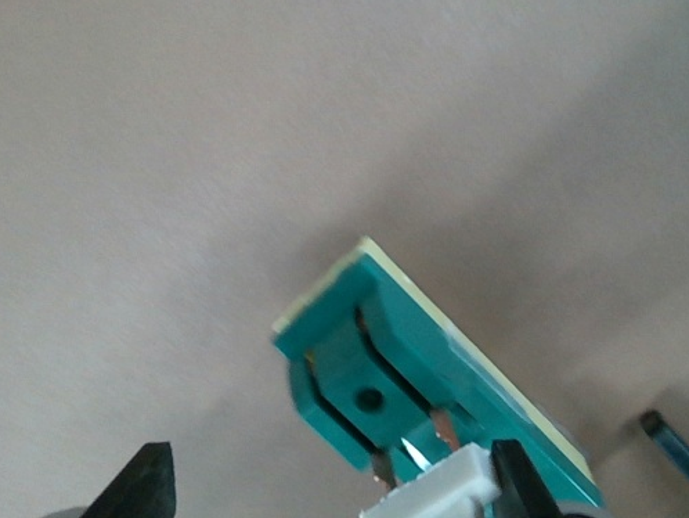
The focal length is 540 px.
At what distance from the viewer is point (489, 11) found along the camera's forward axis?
163 millimetres

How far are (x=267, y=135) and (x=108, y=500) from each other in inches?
4.61

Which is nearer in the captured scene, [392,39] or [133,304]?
[392,39]

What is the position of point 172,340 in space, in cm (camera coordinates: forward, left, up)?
(20.9, 6.6, -3.1)

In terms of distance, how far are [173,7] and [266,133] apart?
50 millimetres

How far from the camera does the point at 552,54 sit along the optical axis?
16.4 cm

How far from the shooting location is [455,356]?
0.169 metres

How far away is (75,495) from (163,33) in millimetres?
195

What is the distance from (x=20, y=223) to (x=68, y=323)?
4.2cm

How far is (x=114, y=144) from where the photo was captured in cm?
19.1

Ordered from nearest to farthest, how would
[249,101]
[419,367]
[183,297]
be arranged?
[419,367]
[249,101]
[183,297]

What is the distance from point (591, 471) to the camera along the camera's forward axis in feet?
0.660

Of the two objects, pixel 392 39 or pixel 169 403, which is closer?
pixel 392 39

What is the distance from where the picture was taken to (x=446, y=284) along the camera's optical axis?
188 mm

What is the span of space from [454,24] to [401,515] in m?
0.144

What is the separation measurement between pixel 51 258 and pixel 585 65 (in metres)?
0.201

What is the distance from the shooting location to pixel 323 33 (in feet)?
0.563

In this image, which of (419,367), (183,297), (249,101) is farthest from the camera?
(183,297)

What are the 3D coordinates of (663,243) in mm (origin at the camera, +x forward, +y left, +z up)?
(174, -107, 5)

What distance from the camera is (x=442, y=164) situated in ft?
0.582

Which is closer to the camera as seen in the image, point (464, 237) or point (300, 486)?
point (464, 237)

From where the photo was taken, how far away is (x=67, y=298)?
211 mm

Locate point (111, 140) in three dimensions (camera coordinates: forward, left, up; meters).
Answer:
(0.191, 0.082, 0.042)
